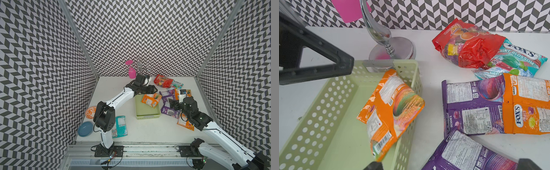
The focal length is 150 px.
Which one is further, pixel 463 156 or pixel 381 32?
pixel 381 32

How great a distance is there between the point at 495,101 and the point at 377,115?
0.258m

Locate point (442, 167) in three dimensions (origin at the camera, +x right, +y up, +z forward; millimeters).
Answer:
(54, -145, 278)

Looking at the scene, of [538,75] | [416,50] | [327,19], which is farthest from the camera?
[327,19]

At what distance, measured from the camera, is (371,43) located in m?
0.566

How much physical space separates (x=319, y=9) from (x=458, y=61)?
590mm

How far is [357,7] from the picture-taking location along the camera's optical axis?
448mm

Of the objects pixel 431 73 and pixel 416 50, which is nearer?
pixel 431 73

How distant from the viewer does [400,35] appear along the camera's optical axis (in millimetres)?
562

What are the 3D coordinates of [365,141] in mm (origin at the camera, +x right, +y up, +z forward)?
(-104, -118, 356)

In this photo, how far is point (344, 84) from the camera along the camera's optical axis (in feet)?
1.347

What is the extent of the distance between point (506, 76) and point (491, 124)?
118mm

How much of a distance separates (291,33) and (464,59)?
13.05 inches

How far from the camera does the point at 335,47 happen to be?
173 millimetres

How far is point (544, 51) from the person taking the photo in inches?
14.80

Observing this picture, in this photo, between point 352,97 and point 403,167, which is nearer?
point 403,167

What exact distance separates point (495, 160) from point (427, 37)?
1.338ft

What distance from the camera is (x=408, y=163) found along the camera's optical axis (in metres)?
0.308

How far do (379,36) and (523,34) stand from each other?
45.8 centimetres

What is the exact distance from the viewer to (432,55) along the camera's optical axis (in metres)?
0.464

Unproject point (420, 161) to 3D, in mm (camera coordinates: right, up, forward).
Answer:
(15, -144, 305)

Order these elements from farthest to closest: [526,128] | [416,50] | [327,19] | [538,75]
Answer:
[327,19] → [416,50] → [538,75] → [526,128]

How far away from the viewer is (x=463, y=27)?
17.46 inches
